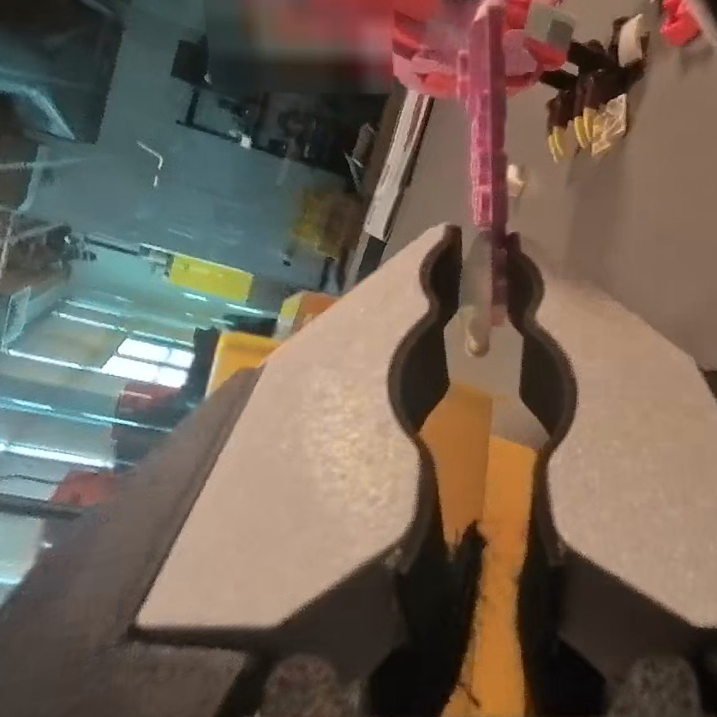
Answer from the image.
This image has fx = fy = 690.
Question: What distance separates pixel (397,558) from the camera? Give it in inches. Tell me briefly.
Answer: 2.8 inches, roughly.

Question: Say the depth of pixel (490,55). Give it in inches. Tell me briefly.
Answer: Roughly 4.6 inches from the viewpoint.

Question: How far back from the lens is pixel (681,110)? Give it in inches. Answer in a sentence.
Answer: That's 7.1 inches.

